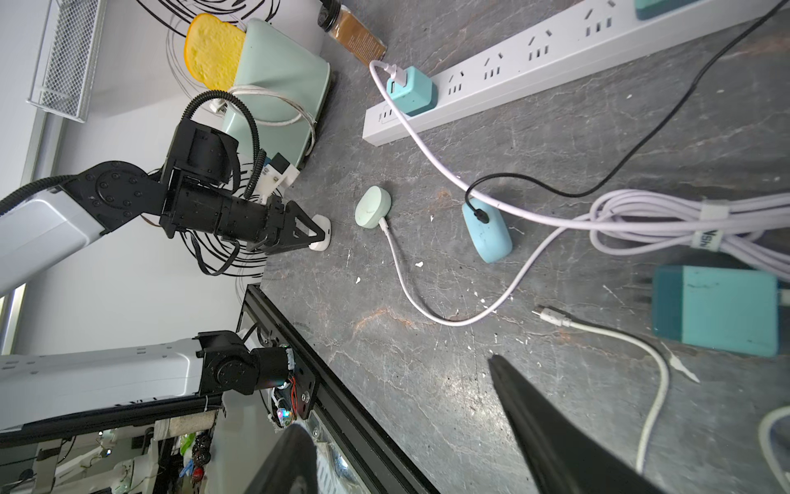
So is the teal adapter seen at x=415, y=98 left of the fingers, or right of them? right
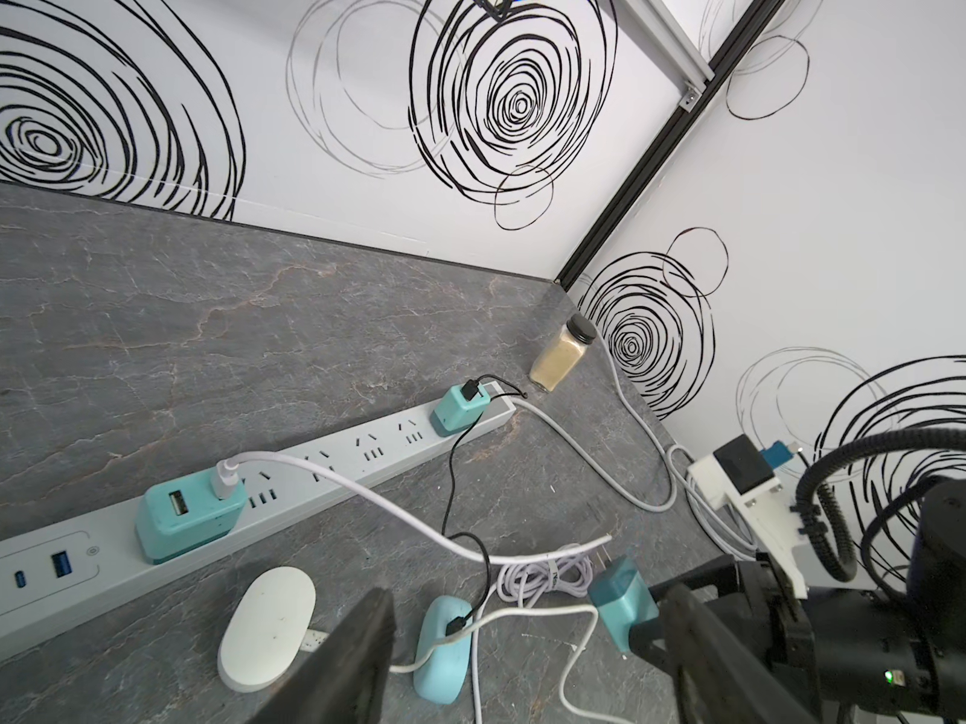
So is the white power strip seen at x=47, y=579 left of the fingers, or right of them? left
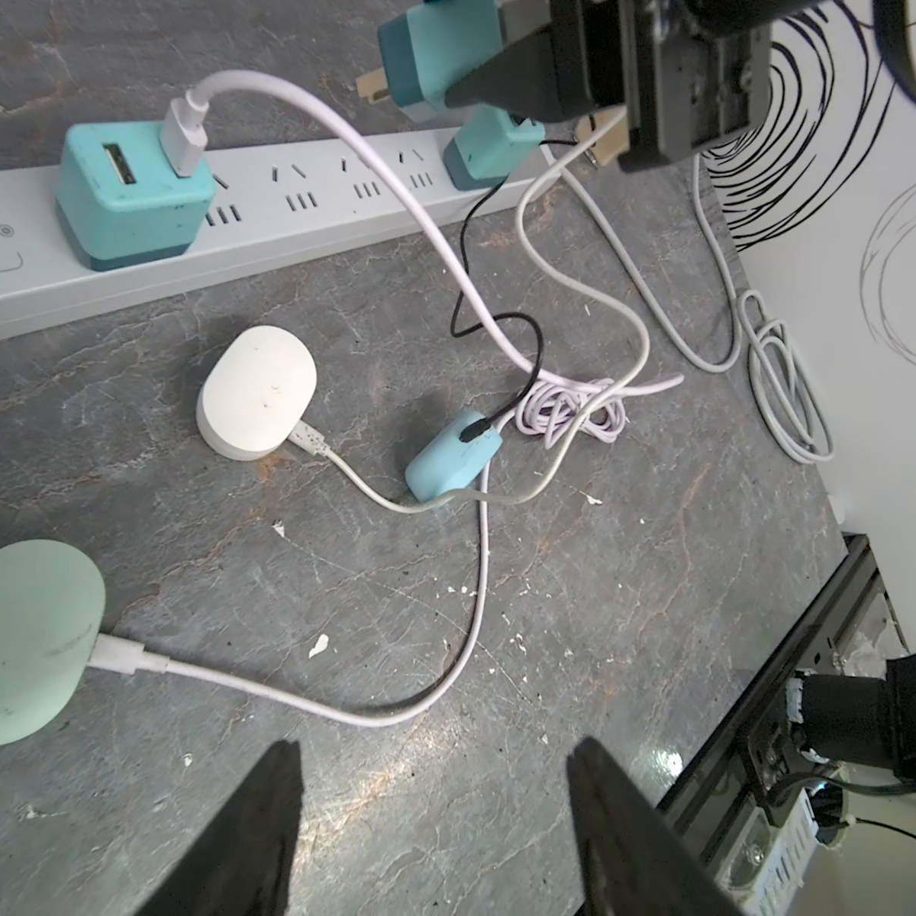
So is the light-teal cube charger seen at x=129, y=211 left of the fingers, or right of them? left
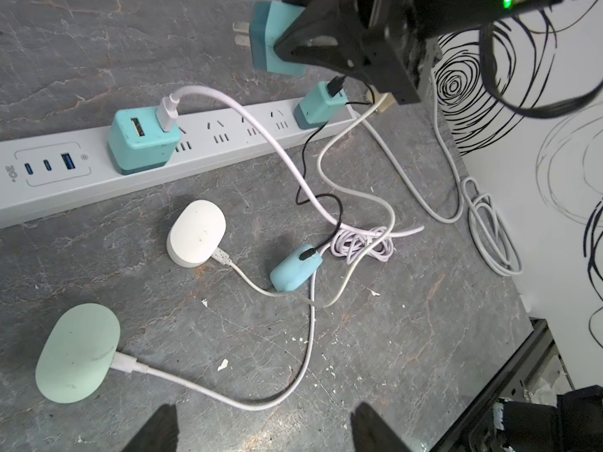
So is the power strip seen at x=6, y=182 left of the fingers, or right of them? left
